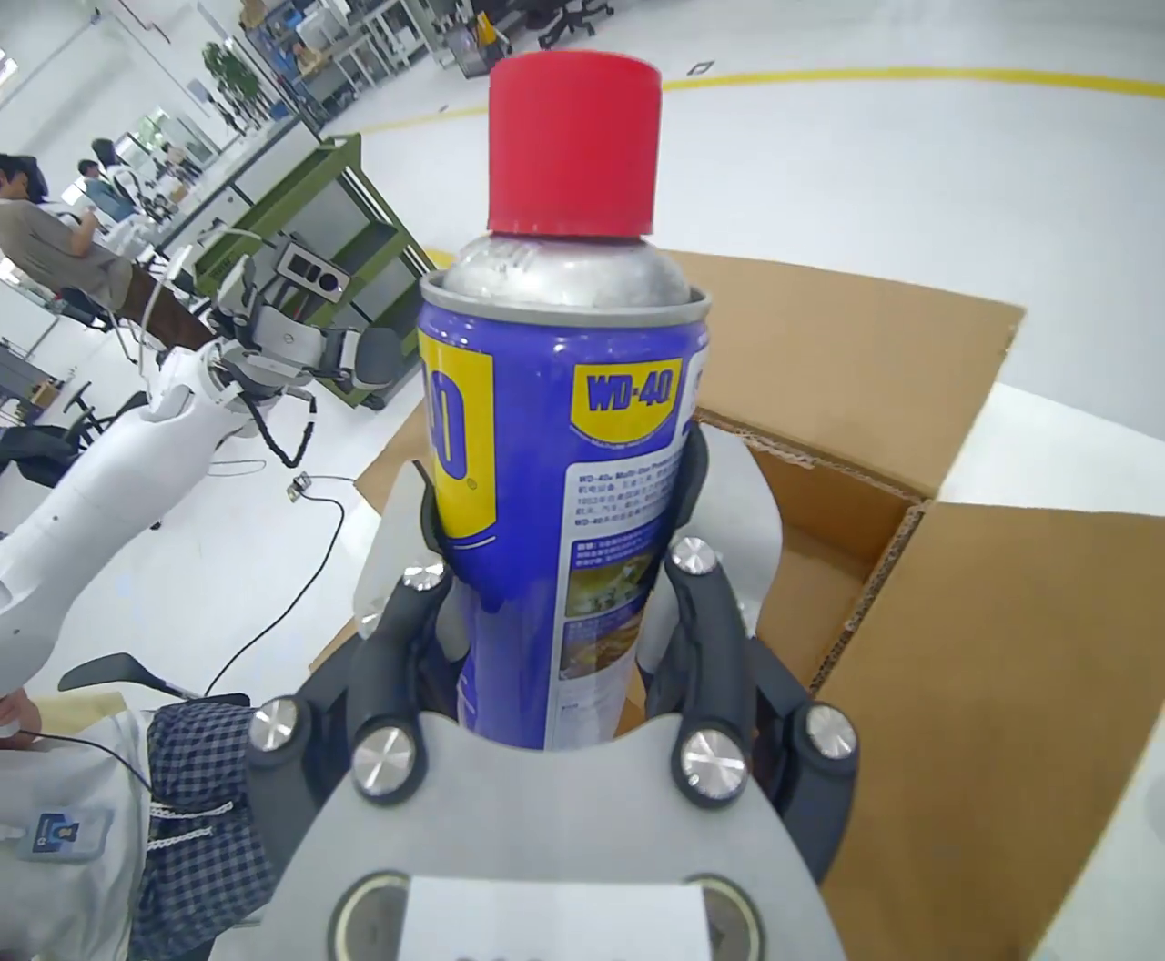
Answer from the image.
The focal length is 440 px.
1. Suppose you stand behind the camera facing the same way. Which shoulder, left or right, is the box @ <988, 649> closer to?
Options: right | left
right
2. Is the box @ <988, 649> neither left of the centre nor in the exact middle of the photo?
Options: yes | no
yes
